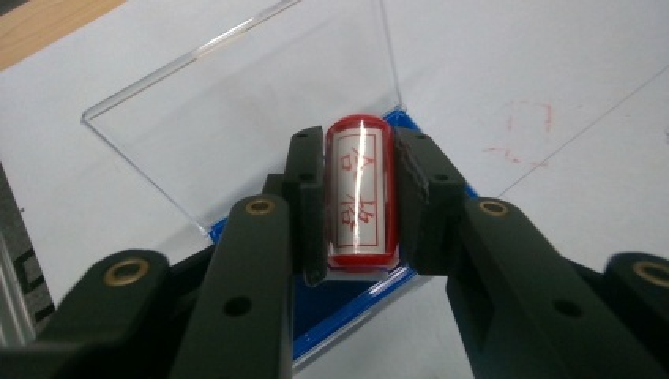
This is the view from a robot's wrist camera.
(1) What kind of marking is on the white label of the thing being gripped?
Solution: Red Chinese characters inside a border
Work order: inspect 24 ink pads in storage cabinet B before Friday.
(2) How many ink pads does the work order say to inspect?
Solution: 24 ink pads
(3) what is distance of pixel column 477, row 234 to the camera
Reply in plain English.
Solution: Close to 7.1 centimetres.
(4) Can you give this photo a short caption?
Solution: Gripper holding a small cylinder above an open case
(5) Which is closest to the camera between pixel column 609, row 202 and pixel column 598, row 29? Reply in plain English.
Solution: The nearer one is pixel column 609, row 202.
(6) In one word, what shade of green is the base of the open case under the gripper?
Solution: Blue
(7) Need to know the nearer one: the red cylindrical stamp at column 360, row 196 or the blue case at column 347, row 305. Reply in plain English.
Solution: Pretty sure it's the red cylindrical stamp.
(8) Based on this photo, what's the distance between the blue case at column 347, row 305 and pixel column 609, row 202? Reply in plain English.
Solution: I get 15.8 centimetres.
